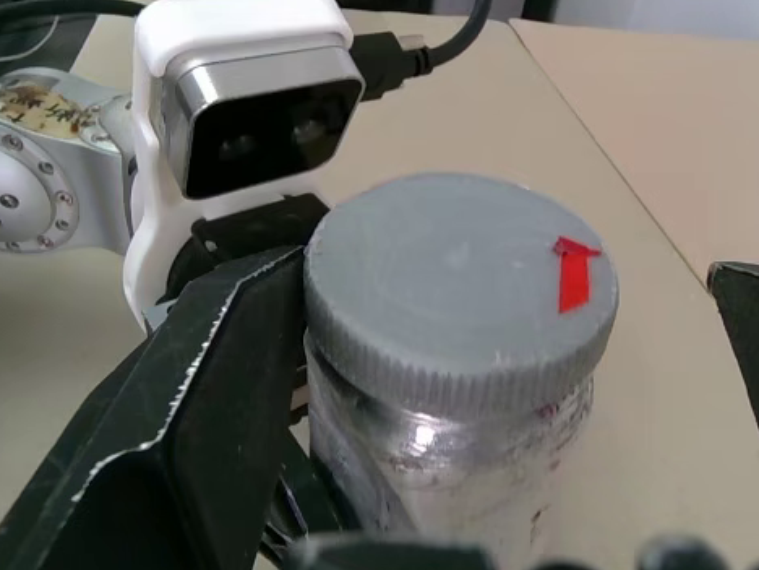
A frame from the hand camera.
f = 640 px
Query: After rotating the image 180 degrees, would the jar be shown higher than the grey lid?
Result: Yes.
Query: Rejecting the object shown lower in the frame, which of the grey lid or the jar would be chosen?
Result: The grey lid.
